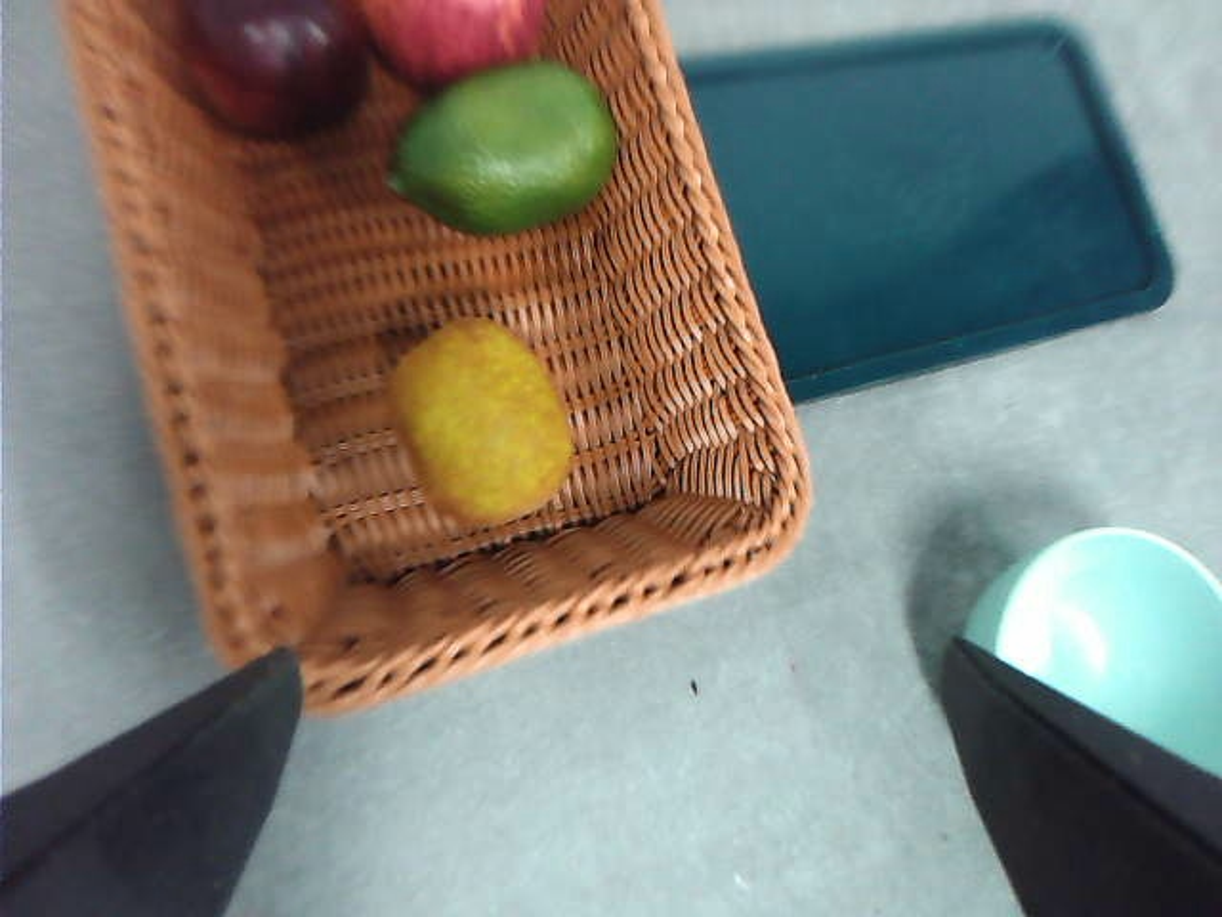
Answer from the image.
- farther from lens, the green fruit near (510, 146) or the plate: The plate
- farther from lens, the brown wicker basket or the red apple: The red apple
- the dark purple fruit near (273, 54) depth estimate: 28.5 cm
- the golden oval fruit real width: 5.3 cm
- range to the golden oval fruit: 27.9 cm
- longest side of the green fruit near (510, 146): 8.2 cm
